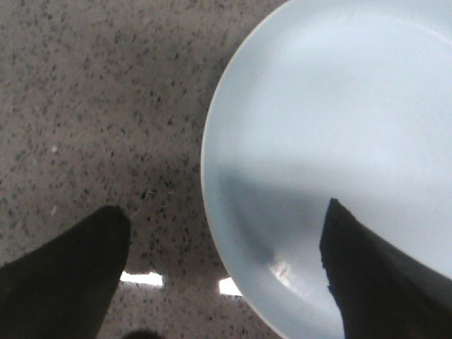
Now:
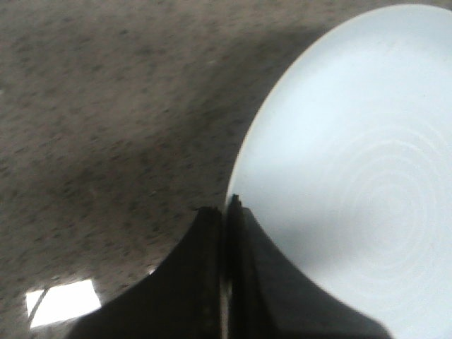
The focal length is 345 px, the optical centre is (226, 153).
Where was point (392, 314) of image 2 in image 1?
out of view
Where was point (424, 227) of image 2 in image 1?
out of view
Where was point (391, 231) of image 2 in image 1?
out of view
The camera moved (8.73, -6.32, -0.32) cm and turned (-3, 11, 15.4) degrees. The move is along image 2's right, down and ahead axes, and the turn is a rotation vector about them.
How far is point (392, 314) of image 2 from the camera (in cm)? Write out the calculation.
In image 1: out of view, so can't triangulate
Depth by eye ≈ 17.7 cm
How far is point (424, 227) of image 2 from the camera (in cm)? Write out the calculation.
In image 1: out of view, so can't triangulate
Depth by eye ≈ 18.3 cm
